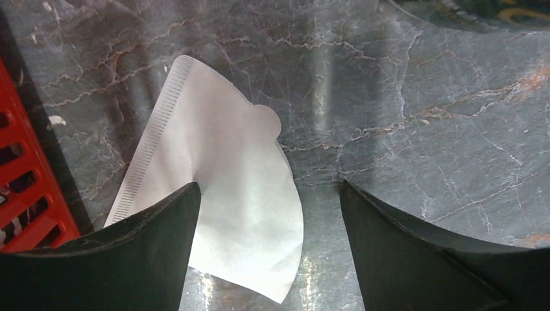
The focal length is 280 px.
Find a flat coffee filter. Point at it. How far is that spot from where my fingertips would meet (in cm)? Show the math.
Where the fingertips would meet: at (270, 189), depth ≈ 14.9 cm
Flat coffee filter: at (224, 162), depth ≈ 14.6 cm
Ahead = object depth − fingertip depth = 14.6 − 14.9 = -0.3 cm
Right of the fingertips ≈ -2.4 cm
Down from the fingertips ≈ -1.4 cm
Distance = √(ahead² + right² + down²) = √((-0.3)² + (-2.4)² + (-1.4)²) = 2.8 cm
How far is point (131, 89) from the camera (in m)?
0.13
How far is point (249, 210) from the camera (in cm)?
15.5
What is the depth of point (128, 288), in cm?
7.5
